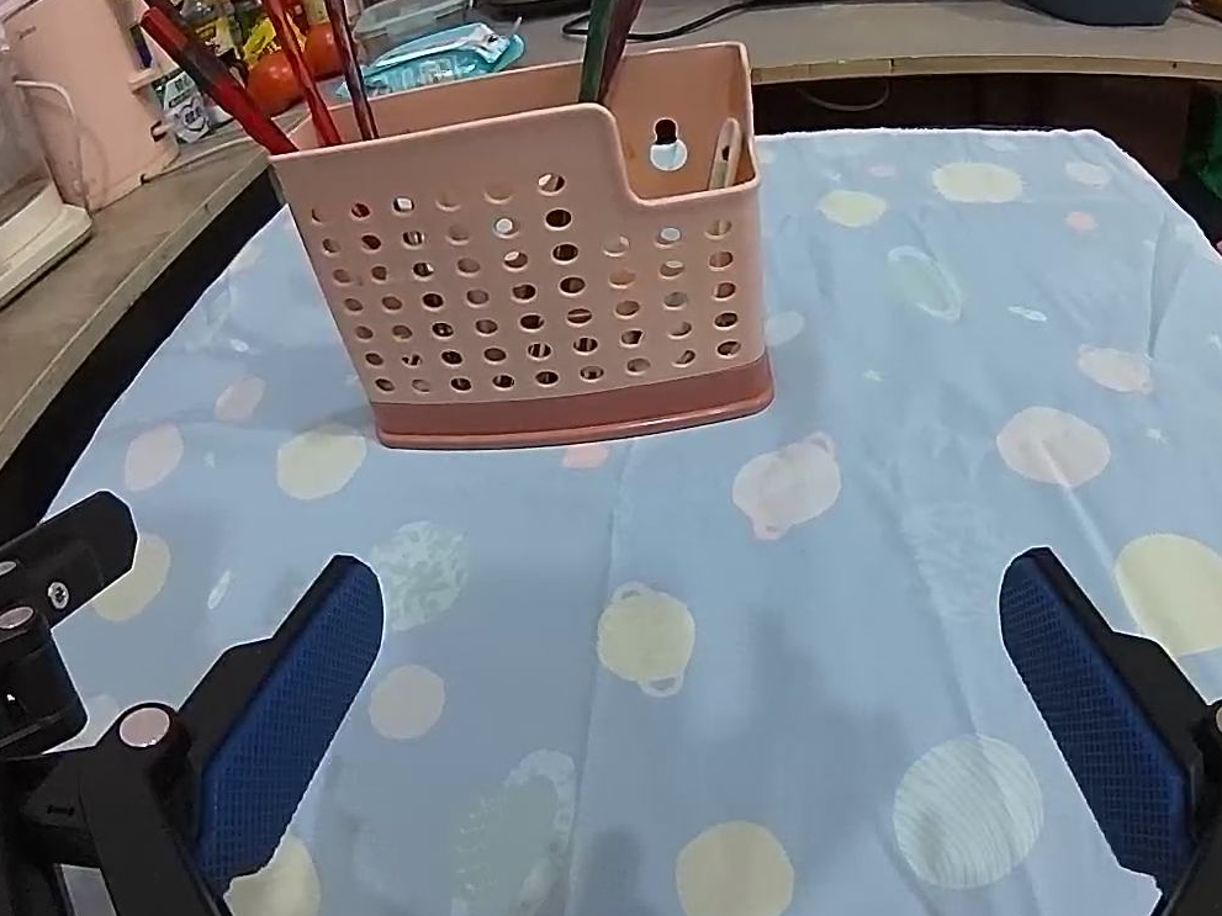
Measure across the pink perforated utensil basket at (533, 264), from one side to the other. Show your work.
True size ≈ 16.0 cm
Edges: (503, 73), (558, 443)
Apparent size = sqrt((558 - 503)^2 + (443 - 73)^2) = 374 px
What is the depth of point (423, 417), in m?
0.326
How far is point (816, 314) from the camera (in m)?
0.375
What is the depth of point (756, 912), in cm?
17.0
